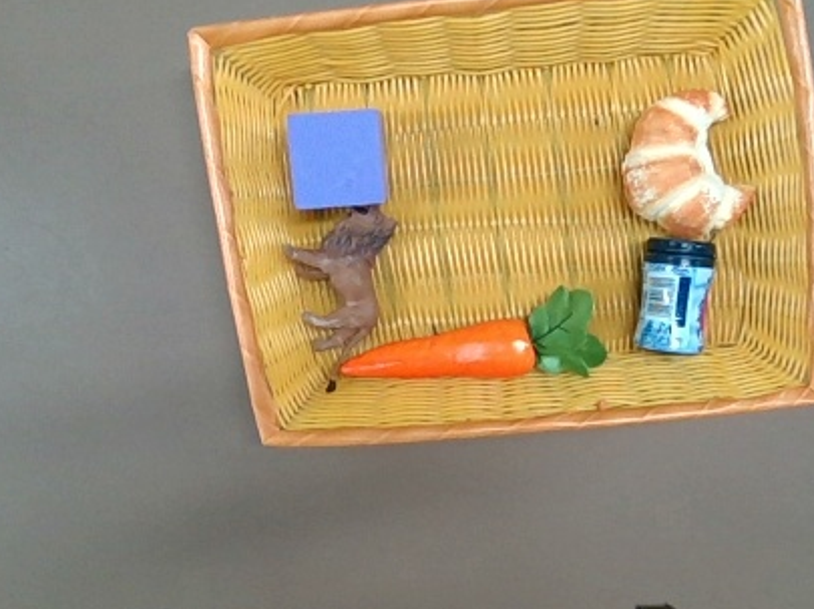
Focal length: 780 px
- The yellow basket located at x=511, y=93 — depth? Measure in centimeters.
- Roughly 55.4 cm from the viewpoint.
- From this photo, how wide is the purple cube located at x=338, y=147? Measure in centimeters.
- Around 6.0 cm across.
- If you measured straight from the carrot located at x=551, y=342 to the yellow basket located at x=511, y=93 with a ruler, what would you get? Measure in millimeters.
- Just about 180 mm.
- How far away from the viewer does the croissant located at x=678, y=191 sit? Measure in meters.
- I'd estimate 0.517 m.
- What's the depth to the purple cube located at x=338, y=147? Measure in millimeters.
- The depth is 501 mm.
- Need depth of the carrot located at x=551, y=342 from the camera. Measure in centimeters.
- The carrot located at x=551, y=342 sits about 54.9 cm away.
